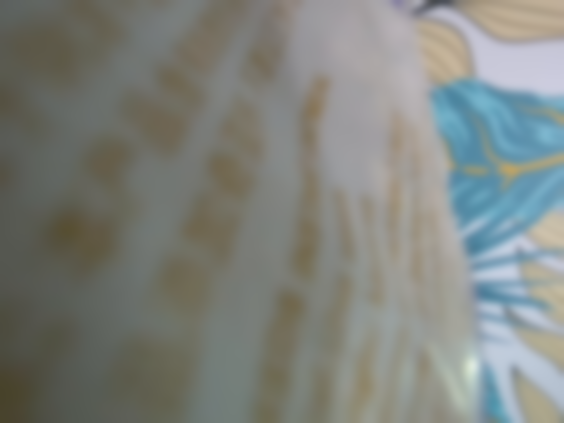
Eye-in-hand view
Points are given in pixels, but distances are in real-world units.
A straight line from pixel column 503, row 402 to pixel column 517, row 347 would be 140 millimetres long.
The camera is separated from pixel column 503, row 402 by 657 millimetres.
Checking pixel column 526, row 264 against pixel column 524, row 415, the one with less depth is pixel column 526, row 264.
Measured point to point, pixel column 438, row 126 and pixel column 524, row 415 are 579 millimetres apart.
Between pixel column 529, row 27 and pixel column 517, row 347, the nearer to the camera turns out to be pixel column 529, row 27.
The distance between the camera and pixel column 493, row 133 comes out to 496 millimetres.
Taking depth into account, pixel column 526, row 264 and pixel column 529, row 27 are 356 millimetres apart.
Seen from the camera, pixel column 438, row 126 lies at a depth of 531 millimetres.
